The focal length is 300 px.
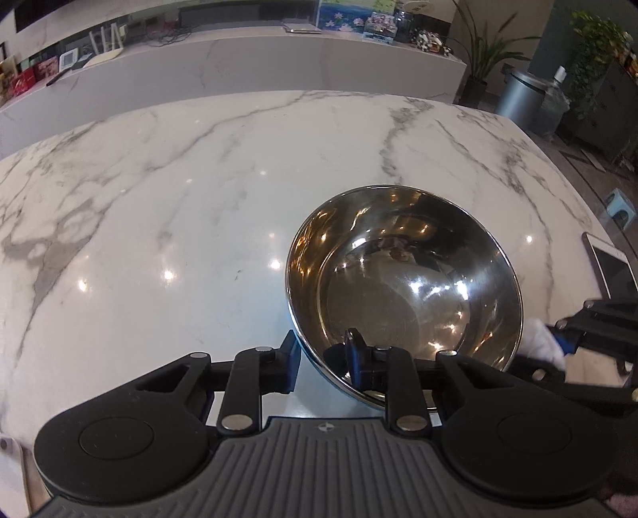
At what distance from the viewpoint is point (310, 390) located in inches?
6.85

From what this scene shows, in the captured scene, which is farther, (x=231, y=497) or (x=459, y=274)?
(x=459, y=274)

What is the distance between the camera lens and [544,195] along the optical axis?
0.35 metres

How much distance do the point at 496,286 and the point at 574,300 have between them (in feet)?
0.66

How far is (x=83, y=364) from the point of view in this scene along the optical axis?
15.2 centimetres

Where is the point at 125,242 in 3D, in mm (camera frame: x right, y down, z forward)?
(-172, -20, 214)

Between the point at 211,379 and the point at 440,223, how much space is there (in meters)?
0.15

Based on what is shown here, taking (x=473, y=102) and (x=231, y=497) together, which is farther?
(x=473, y=102)

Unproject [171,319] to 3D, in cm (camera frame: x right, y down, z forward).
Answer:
(-10.7, 3.8, 18.6)

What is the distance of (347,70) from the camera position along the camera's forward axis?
1.17m

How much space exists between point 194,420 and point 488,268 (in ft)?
0.55

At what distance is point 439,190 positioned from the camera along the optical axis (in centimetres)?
30.4

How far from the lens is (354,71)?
1.18 metres

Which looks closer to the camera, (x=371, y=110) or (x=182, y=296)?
(x=182, y=296)

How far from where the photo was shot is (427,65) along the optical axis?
1182 millimetres

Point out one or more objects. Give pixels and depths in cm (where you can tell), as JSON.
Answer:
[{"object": "steel bowl", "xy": [403, 279], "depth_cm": 17.5}, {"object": "white tablet", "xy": [610, 267]}, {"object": "white marble table", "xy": [179, 199], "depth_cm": 24.8}]

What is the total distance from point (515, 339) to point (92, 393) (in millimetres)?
265

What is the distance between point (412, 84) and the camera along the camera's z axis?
1265 mm
